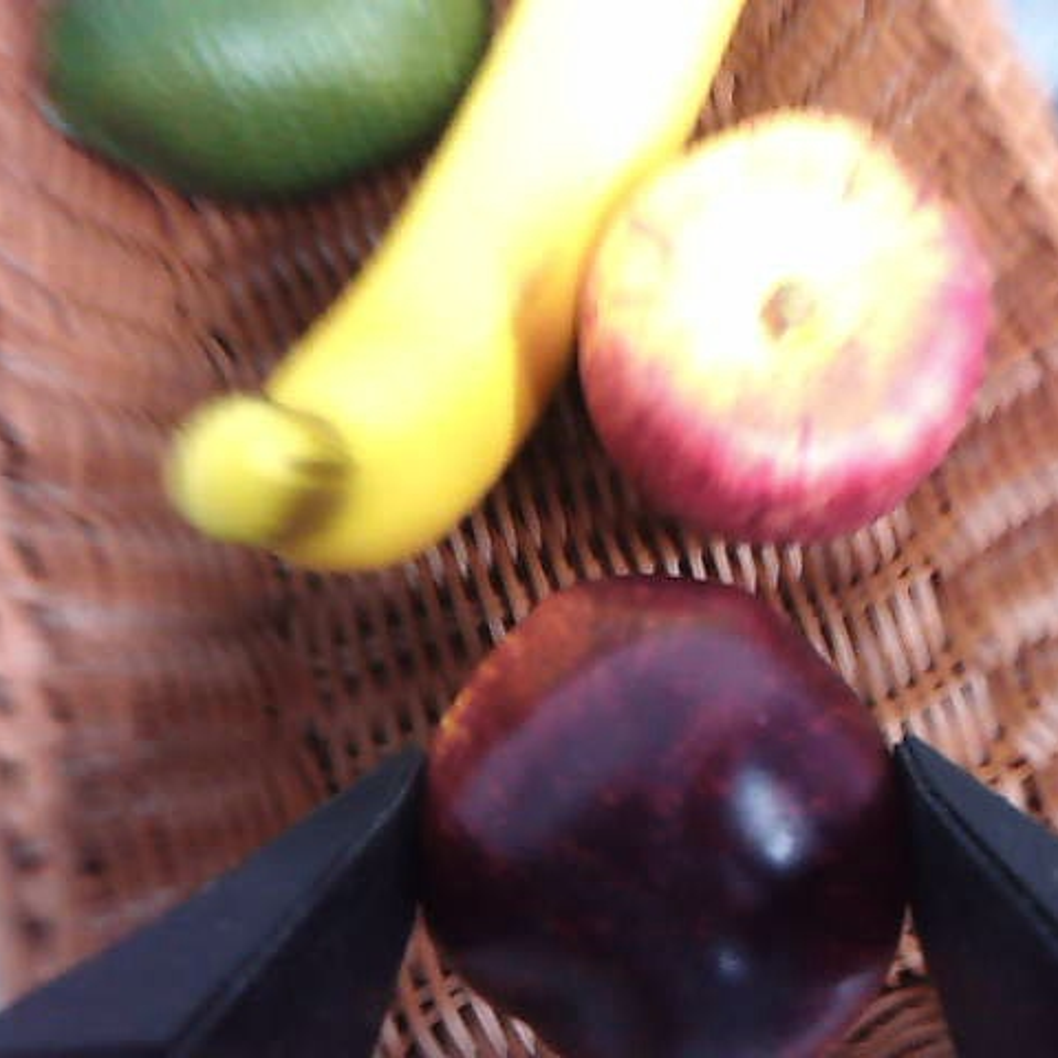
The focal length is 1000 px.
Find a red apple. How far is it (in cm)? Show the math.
Location: (787, 307)
Edges: (637, 481), (920, 191)
Apparent span = √((920 - 637)² + (481 - 191)²) = 405 px
True span ≈ 6.6 cm
Distance from the camera = focal length · true span / apparent span = 1000 · 6.6 / 405 = 16.3 cm
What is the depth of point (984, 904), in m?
0.10
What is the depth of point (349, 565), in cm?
15.6
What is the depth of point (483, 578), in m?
0.21
